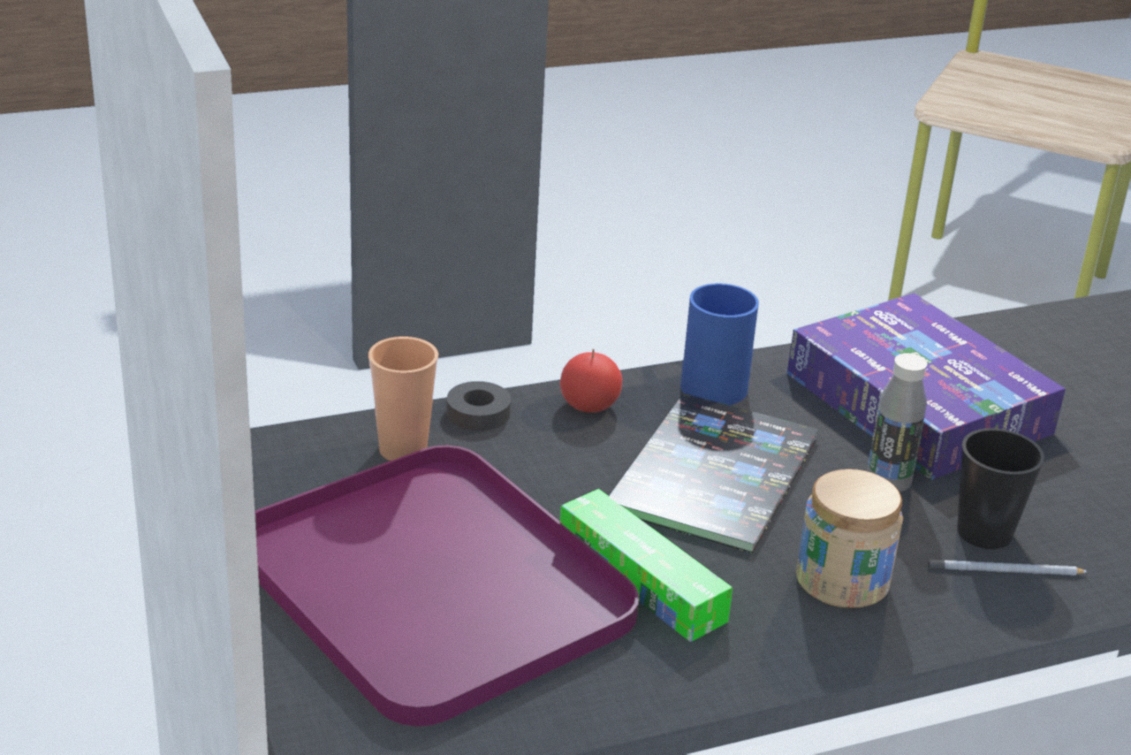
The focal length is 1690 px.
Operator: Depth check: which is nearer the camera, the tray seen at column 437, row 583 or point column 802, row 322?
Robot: The tray seen at column 437, row 583.
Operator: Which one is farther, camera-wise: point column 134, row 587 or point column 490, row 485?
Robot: Point column 134, row 587.
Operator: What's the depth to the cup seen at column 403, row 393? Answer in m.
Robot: ~1.62 metres.
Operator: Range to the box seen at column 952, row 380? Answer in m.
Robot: ~1.75 metres.
